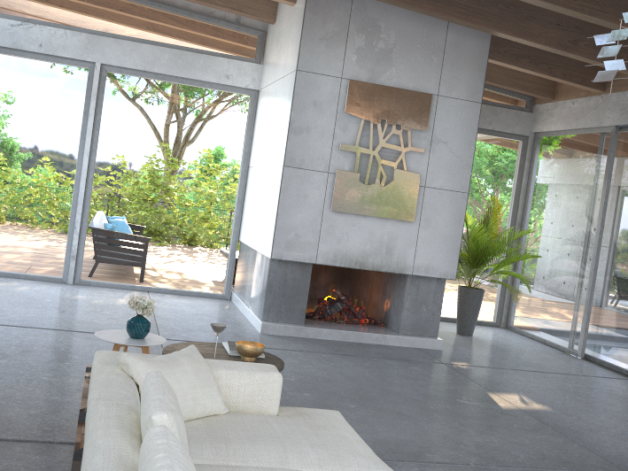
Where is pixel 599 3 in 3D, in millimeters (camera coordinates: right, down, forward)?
(2407, -1963, 6612)

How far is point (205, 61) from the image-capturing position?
9.67 metres

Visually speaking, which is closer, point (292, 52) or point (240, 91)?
point (292, 52)

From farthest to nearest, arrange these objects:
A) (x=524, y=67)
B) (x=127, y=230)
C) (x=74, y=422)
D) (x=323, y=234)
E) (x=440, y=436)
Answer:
(x=127, y=230)
(x=524, y=67)
(x=323, y=234)
(x=440, y=436)
(x=74, y=422)

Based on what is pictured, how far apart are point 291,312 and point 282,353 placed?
1074mm

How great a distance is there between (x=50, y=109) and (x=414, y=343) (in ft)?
16.6

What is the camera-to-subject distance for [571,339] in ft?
30.9

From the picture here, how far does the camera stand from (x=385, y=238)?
27.0 ft

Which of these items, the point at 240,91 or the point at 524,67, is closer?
the point at 524,67

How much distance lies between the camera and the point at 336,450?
3623 mm

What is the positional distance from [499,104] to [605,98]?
1.73m

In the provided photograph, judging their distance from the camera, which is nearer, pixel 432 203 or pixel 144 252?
pixel 432 203

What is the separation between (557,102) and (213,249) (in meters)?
4.84

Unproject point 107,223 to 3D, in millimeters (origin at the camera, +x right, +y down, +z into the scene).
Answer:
(-2524, -147, 9603)

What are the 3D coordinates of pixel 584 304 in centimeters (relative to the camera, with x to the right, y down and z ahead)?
(318, 81, 927)

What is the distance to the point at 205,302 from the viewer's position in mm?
9524

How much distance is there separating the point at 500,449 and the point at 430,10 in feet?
14.0

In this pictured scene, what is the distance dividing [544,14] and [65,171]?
5.71 m

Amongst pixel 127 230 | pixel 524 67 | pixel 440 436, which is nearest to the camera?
pixel 440 436

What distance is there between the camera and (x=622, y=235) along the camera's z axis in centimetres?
887

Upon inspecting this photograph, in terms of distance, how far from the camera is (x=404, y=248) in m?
8.27

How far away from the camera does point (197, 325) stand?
7949mm

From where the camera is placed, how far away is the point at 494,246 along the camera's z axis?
9258mm
